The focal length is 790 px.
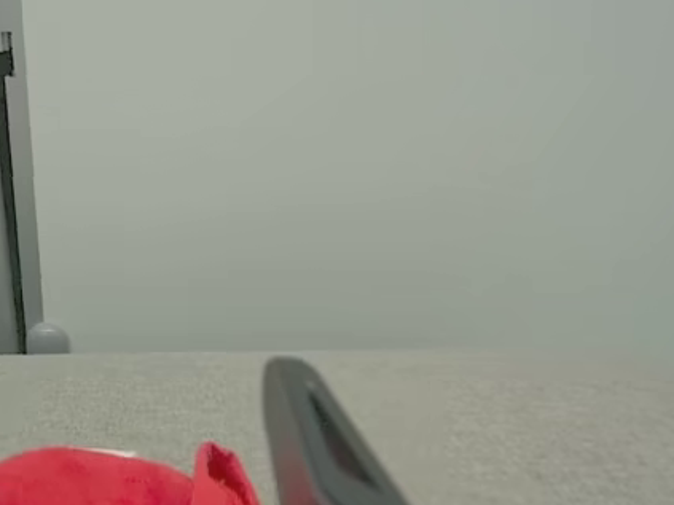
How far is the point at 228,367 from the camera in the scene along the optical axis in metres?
0.412

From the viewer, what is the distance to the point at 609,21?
0.685m

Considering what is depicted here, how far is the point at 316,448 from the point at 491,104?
0.626m

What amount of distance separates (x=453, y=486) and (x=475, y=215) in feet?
1.382

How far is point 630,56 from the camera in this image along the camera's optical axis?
69.9 cm

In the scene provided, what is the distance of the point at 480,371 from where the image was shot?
1.431 ft

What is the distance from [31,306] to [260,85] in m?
0.281

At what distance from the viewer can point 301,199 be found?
0.687m

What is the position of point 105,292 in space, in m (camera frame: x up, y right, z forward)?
(-0.033, -0.205, 0.682)

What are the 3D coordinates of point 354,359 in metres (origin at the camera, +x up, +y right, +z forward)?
(-0.059, 0.009, 0.448)

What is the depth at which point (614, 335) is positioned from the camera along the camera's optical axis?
793 millimetres

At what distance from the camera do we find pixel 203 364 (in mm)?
412

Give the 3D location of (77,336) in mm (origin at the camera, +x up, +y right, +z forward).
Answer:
(-76, -237, 692)

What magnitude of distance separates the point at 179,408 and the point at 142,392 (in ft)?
0.076

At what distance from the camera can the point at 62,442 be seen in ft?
1.043

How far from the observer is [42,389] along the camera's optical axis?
0.362 meters

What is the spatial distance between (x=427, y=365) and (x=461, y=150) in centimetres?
30.0

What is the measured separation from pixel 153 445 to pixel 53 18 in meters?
0.403
